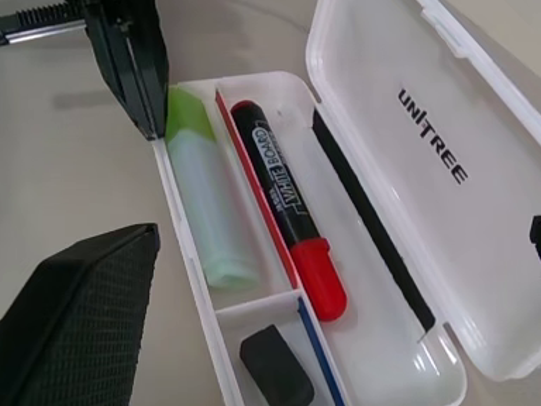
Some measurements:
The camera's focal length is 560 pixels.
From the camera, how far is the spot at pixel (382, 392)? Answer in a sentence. It's roughly 0.223m from the lens.
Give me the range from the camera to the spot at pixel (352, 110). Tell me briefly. Approximately 0.294m.
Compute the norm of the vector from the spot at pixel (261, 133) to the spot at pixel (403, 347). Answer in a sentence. They're about 0.127m apart.
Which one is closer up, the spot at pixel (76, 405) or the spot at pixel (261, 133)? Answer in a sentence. The spot at pixel (76, 405) is closer.
